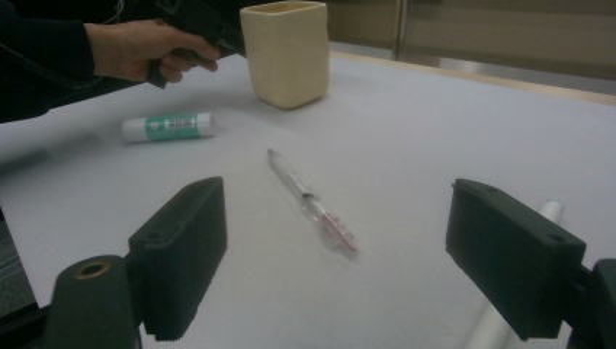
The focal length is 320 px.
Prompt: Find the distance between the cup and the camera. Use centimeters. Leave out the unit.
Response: 33.8

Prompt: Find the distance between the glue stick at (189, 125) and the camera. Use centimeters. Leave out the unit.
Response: 33.9

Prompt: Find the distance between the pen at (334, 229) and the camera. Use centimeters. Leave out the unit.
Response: 22.1

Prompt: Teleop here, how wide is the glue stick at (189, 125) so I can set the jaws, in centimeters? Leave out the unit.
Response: 2.5

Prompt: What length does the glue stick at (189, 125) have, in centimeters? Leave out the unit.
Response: 10.2

